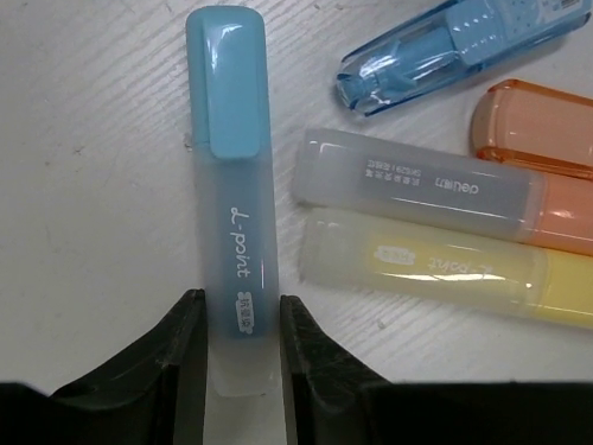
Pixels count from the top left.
[request] Work out how far the smooth matte white worktop at pixel (x=39, y=138) is from the camera's viewpoint.
(a) 14.0 centimeters
(b) 30.2 centimeters
(c) 65.1 centimeters
(d) 6.5 centimeters
[reply] (a) 14.0 centimeters
[request] Determine the distance from the slim translucent blue-capped plastic highlighter at pixel (x=227, y=138) to the surface at (x=382, y=43).
(a) 3.2 centimeters
(b) 1.0 centimeters
(c) 1.7 centimeters
(d) 5.7 centimeters
[reply] (d) 5.7 centimeters
[request] i need the depth for the surface at (x=84, y=223)
(a) 14.3 centimeters
(b) 3.5 centimeters
(c) 1.8 centimeters
(d) 7.1 centimeters
[reply] (a) 14.3 centimeters
[request] Which of the two, the surface at (x=308, y=345) or the surface at (x=382, y=43), is further from the camera?
(a) the surface at (x=382, y=43)
(b) the surface at (x=308, y=345)
[reply] (a) the surface at (x=382, y=43)
